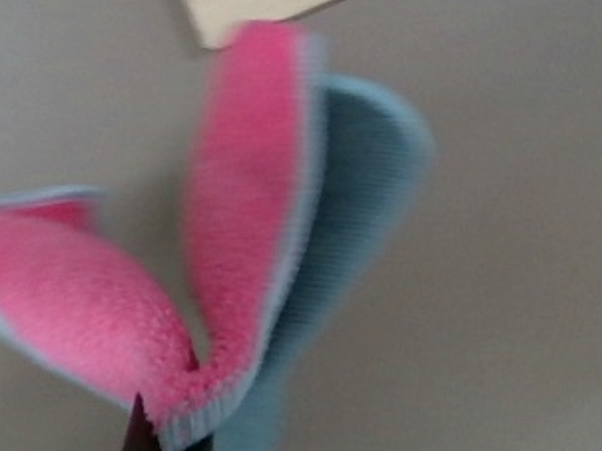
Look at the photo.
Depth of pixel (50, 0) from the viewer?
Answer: Close to 50.5 centimeters.
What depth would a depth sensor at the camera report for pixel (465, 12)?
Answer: The camera is 61.9 centimeters from pixel (465, 12).
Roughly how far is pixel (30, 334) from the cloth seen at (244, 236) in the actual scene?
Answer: About 5.2 centimeters apart.
